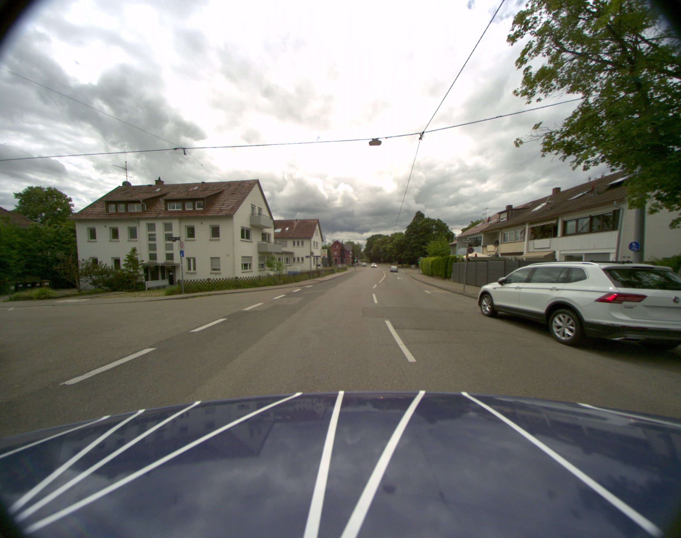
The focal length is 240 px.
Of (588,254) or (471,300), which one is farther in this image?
(588,254)

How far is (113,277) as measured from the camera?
18682 millimetres

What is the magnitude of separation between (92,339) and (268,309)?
5.00 meters

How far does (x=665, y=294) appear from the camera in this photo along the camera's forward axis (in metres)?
3.80

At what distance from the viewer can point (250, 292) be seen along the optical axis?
15983mm

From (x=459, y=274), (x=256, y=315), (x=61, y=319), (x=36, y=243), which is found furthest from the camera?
(x=36, y=243)

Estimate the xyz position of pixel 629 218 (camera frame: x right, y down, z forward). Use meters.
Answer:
(17.26, -3.16, 14.37)

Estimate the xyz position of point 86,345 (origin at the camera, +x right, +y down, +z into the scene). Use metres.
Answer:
(-6.38, 1.84, 5.96)

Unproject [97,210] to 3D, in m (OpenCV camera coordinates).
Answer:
(-25.06, -6.32, 24.56)

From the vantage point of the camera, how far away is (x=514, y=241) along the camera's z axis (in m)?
25.4

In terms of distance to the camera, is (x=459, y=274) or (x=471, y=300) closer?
(x=471, y=300)

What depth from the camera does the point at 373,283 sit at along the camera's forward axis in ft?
58.0

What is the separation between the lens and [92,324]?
8487mm

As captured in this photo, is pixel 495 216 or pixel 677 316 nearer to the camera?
pixel 677 316

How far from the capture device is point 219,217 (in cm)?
2204

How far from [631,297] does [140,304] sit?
734 inches

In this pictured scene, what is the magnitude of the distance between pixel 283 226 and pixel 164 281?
29.6 metres

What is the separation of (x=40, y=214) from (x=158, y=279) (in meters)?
42.1

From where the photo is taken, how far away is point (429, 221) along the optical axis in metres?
77.9

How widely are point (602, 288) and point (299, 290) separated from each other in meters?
14.4

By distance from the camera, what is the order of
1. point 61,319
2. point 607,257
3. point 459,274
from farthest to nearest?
1. point 459,274
2. point 607,257
3. point 61,319

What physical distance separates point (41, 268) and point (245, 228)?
21.4 m

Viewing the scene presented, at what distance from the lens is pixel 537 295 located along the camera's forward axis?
5367 mm
